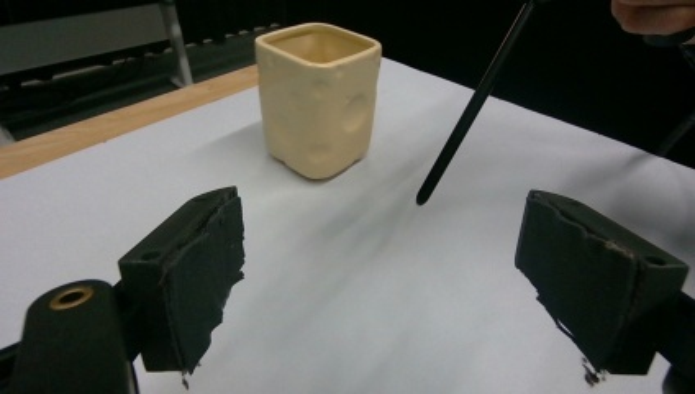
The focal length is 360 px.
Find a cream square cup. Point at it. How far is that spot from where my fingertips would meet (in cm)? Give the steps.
Where the fingertips would meet: at (377, 220), depth ≈ 11.4 cm
Cream square cup: at (317, 107), depth ≈ 27.1 cm
Forward = object depth - fingertip depth = 27.1 - 11.4 = 15.7 cm
Right of the fingertips ≈ -3.3 cm
Down from the fingertips ≈ -7.6 cm
Distance = √(forward² + right² + down²) = √(15.7² + (-3.3)² + (-7.6)²) = 17.8 cm
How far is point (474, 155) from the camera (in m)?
0.378
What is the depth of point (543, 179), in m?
0.354
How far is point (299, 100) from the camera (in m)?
0.273
